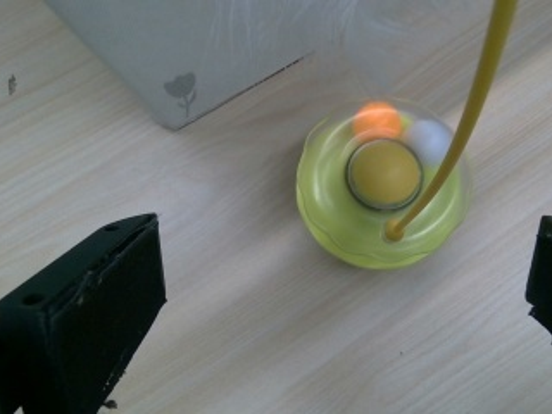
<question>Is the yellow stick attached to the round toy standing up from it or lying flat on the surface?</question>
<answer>Standing up</answer>
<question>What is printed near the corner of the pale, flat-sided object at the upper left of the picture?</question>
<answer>A grey flower</answer>
<question>Estimate how far from the lens the white ball at pixel <430, 137> is. Answer in centimeters.</question>
<answer>17.7 cm</answer>
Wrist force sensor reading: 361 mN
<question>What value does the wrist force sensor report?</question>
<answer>361 mN</answer>
<question>How far into the scene is the orange ball at pixel <376, 121>, counting from the camera (centimeters)?</question>
<answer>18.1 cm</answer>
<question>Camera distance of pixel <509, 332> (centimeters)?</question>
<answer>20.2 cm</answer>
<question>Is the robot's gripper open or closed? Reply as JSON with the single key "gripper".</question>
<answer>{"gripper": "open"}</answer>
<question>The yellow-green round toy at pixel <382, 195> and pixel <230, 163>: which is further from the camera?</question>
<answer>pixel <230, 163></answer>
